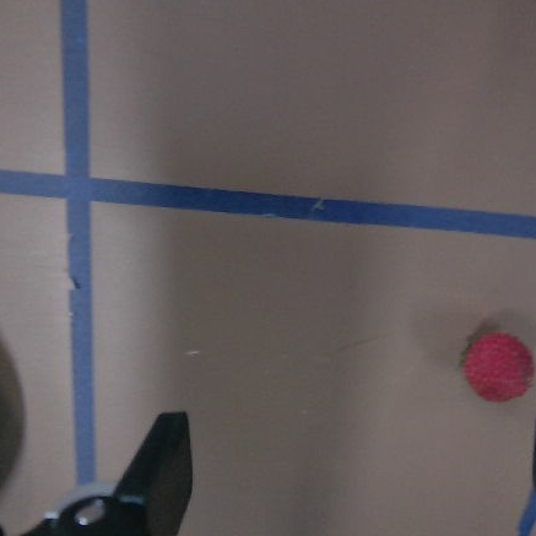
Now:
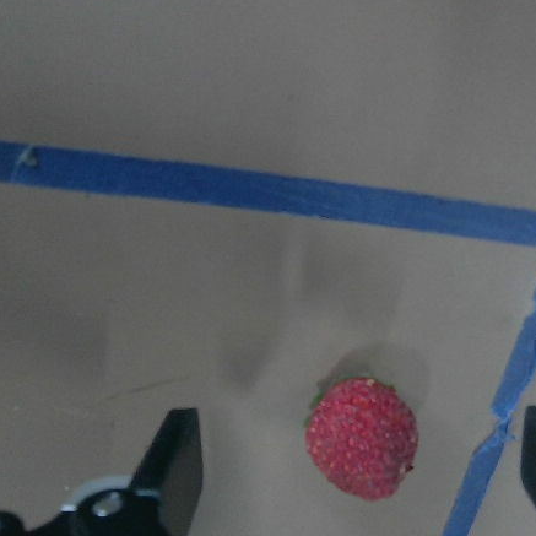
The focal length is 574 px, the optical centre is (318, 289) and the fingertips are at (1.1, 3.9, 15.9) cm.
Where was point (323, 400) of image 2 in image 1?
[472, 346]
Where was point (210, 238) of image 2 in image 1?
[412, 248]
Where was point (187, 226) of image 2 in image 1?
[399, 241]
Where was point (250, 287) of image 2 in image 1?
[431, 277]
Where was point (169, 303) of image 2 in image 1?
[384, 288]
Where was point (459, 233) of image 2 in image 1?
out of view
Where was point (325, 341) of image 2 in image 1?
[472, 310]
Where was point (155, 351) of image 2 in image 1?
[372, 318]
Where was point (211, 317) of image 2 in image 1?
[407, 296]
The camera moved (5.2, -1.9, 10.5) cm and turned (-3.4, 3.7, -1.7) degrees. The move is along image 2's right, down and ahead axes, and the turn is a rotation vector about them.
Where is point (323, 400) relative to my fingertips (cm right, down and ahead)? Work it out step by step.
Match in image 1: (472, 346)
Lens distortion: small
Corrected for the turn = (472, 346) rotated by (3.4, -3.7, 1.7) degrees = (431, 315)
Disparity in x = 431 − 323 = 108 px
Pixels from centre = 431 − 318 = 113 px
Depth = (focal length × move right − pixels from centre × move ahead) ÷ disparity = (574 × 5.2 − 113 × 10.5) ÷ 108 = (2984.8 − 1186.5) ÷ 108 = 1798.3 ÷ 108 = 16.7 cm
Right of the camera = (x − centre x) × depth ÷ focal length = (323 − 318) × 16.7 ÷ 574 = 0.1 cm
Down from the camera = (y − centre y) × depth ÷ focal length = (400 − 289) × 16.7 ÷ 574 = 3.2 cm
Offset = (right, down, depth) − fingertips = (0.1, 3.2, 16.7) − (1.1, 3.9, 15.9) = (-1.0, -0.7, 0.8) cm
If I closed now, would that point be between the fingertips? maybe
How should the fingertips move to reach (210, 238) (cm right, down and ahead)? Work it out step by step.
Match in image 1: (412, 248)
Lens distortion: small
Corrected for the turn = (412, 248) rotated by (3.4, -3.7, 1.7) degrees = (376, 216)
Disparity in x = 376 − 210 = 166 px
Pixels from centre = 376 − 318 = 58 px
Depth = (focal length × move right − pixels from centre × move ahead) ÷ disparity = (574 × 5.2 − 58 × 10.5) ÷ 166 = (2984.8 − 609) ÷ 166 = 2375.8 ÷ 166 = 14.3 cm
Right of the camera = (x − centre x) × depth ÷ focal length = (210 − 318) × 14.3 ÷ 574 = -2.7 cm
Down from the camera = (y − centre y) × depth ÷ focal length = (238 − 289) × 14.3 ÷ 574 = -1.3 cm
Offset = (right, down, depth) − fingertips = (-2.7, -1.3, 14.3) − (1.1, 3.9, 15.9) = (-3.8, -5.2, -1.6) cm
If I closed now, would that point be between the fingertips? no
